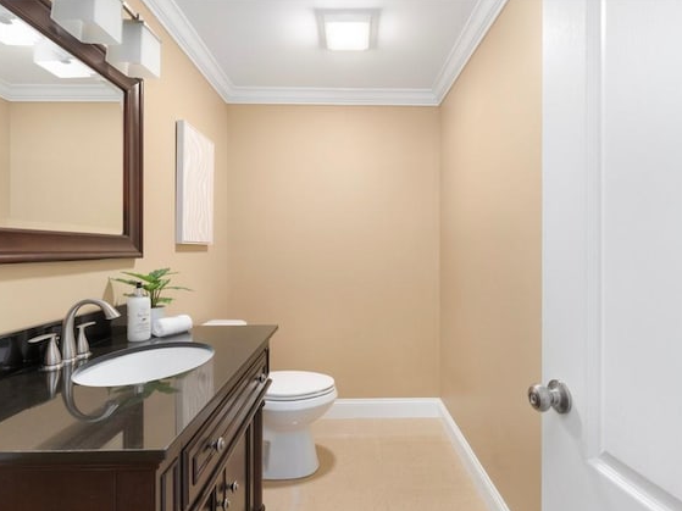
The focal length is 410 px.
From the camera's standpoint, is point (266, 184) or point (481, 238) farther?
point (266, 184)

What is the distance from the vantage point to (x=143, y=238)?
1782 mm

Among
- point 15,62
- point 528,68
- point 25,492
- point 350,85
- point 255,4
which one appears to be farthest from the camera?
point 350,85

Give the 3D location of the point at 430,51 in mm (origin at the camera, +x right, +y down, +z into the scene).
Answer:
(515, -1175, 2366)

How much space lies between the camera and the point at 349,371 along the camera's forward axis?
3.00m

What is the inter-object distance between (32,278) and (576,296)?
4.52ft

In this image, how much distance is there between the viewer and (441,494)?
2059mm

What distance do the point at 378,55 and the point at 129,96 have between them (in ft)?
4.64

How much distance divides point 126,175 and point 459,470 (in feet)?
7.27

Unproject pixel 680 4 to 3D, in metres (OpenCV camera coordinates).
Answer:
(0.42, -0.31, 0.50)

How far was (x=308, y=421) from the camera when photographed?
218cm

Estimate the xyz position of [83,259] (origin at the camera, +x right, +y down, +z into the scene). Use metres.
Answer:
(-0.84, 0.01, 1.38)

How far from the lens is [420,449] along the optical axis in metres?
2.52

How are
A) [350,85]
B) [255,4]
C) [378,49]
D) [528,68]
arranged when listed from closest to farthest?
[528,68]
[255,4]
[378,49]
[350,85]

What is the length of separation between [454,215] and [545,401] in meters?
1.95

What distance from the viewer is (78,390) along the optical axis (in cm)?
98

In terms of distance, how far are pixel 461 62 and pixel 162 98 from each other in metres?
1.62

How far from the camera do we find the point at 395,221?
2.99m

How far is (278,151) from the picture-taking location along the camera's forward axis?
2.99 metres

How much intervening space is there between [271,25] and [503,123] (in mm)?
1270

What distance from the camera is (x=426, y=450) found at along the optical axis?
8.22ft

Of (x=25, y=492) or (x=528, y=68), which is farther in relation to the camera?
(x=528, y=68)

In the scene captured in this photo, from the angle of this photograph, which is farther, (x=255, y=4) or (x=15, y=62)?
(x=255, y=4)
